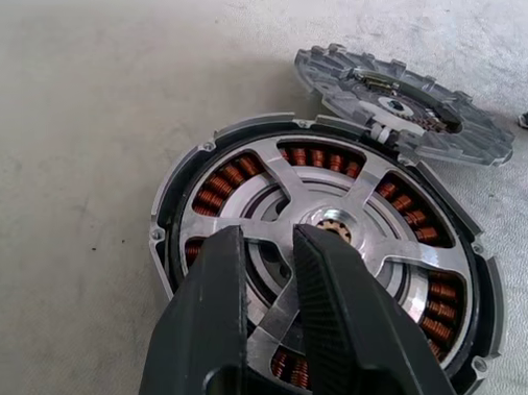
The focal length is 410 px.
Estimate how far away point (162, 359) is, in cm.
6.0
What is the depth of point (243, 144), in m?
0.126
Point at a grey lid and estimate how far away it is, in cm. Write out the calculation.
Pixel: (421, 117)
Edges: (296, 55), (507, 159)
Apparent size = √((507 - 296)² + (159 - 55)²) = 235 px
Physical size ≈ 9.5 cm
Depth = focal length × physical size / apparent size = 410 × 9.5 / 235 = 16.6 cm
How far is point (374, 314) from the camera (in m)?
0.064
